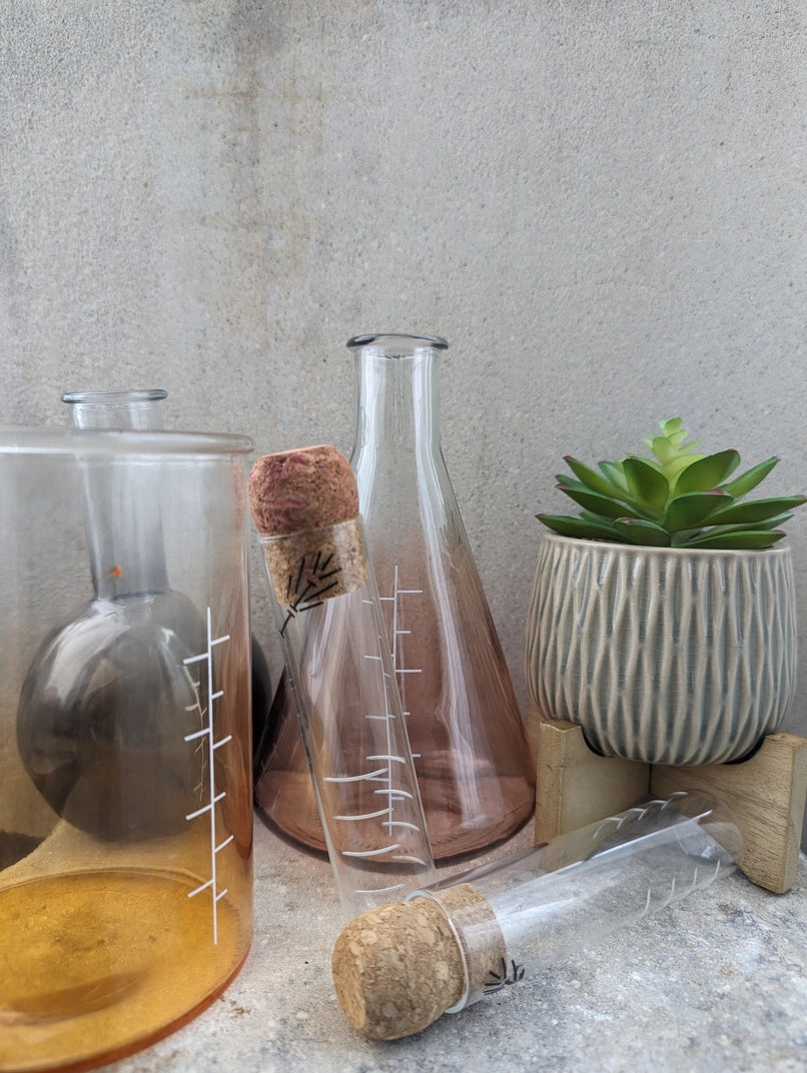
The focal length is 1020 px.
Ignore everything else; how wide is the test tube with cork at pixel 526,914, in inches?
My estimate is 1.3 in.
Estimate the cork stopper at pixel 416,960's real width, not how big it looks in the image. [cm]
Close to 3.2 cm.
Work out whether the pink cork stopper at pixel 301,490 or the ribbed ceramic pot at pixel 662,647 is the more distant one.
The ribbed ceramic pot sits farther back.
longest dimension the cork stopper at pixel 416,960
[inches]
I'd guess 1.8 in.
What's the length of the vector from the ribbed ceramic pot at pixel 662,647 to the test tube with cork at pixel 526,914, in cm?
approx 9.7 cm
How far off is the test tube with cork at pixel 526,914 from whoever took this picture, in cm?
Close to 29.5 cm.
